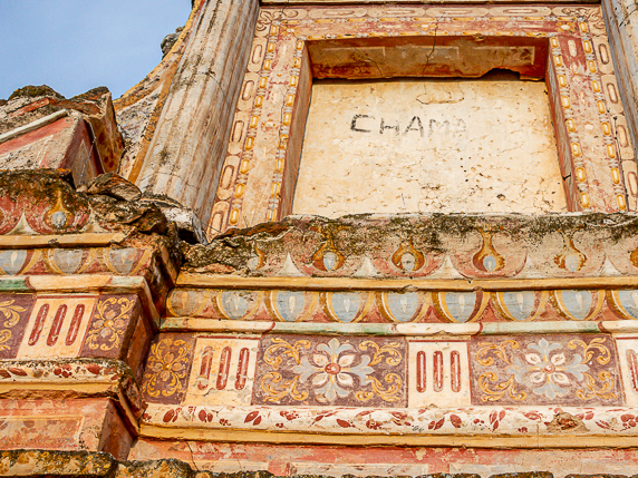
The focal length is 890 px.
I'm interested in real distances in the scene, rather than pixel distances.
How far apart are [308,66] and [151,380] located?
10.3 feet

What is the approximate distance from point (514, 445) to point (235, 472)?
1.10 meters

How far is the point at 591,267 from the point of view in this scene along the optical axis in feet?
13.0

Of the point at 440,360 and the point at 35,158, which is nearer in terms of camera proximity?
the point at 440,360

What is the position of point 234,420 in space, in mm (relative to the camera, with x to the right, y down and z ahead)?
(-338, 738, 3613)

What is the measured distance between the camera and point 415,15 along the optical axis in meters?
6.37

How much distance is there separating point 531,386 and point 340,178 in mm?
2275

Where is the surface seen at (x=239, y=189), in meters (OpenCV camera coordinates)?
(-0.45, -0.28, 5.25)

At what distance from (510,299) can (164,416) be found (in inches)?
61.6

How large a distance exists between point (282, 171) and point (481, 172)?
1211 mm

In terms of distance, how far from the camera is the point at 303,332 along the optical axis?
3.88 m

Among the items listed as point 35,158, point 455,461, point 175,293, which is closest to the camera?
point 455,461

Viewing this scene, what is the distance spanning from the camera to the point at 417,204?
17.2 feet

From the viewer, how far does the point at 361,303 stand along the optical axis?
3.96m

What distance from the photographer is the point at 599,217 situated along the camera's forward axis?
408 cm

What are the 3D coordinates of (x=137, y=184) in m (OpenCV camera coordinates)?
(-0.96, -0.29, 4.94)

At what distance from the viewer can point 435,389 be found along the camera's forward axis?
365 centimetres

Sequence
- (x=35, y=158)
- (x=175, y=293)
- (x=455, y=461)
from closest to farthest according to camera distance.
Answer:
(x=455, y=461) → (x=175, y=293) → (x=35, y=158)

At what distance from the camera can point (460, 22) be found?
6.25 m

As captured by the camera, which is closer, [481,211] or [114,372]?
[114,372]

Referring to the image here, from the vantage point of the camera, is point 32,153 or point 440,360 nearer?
point 440,360

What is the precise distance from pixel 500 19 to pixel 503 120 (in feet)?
2.81

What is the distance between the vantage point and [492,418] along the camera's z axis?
3.52 meters
